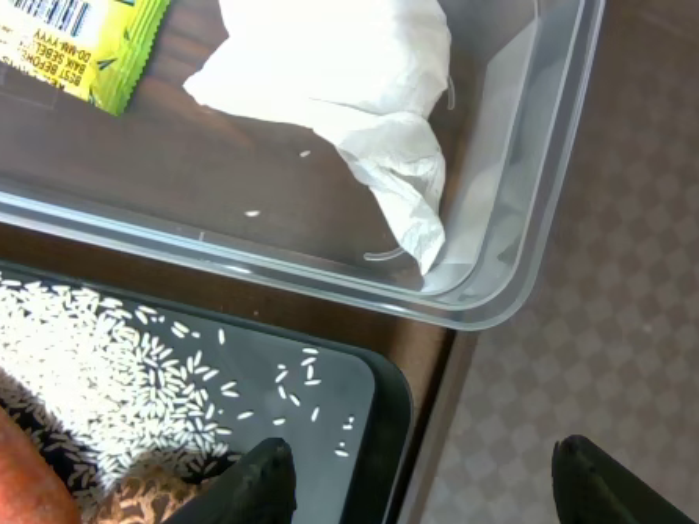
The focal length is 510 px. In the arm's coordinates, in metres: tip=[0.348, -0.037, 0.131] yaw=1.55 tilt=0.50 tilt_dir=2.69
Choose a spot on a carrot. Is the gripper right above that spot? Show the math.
Carrot: at (8, 494)
Spot straight below the gripper: (355, 356)
Offset right in the image ≈ -0.123 m
Offset up in the image ≈ -0.043 m
Image right, in the arm's axes = (cos(yaw), sin(yaw)) = (cos(1.55), sin(1.55)) = (0.021, 1.000)
Image up, in the arm's axes = (-sin(yaw), cos(yaw)) = (-1.000, 0.021)
Move = offset right × image right + offset up × image up = -0.123 × (0.021, 1.000) + (-0.043) × (-1.000, 0.021) = (0.040, -0.124) m
Goal = tip + move = (0.348, -0.037) + (0.040, -0.124) = (0.388, -0.161) m
Distance to move = √(0.040² + (-0.124)²) = 0.130 m
Lined up (within 0.02 m)? 0.130 ≥ 0.02, so no
